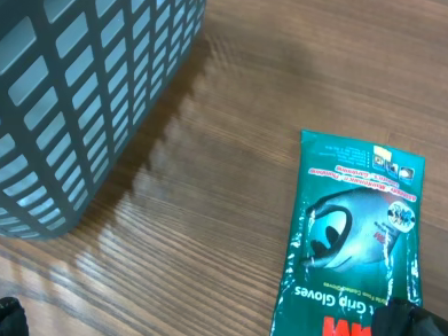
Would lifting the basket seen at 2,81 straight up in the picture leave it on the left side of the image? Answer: yes
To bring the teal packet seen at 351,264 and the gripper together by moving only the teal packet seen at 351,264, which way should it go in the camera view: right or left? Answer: left
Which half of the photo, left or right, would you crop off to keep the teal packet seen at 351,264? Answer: left
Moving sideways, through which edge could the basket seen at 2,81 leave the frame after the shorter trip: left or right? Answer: left
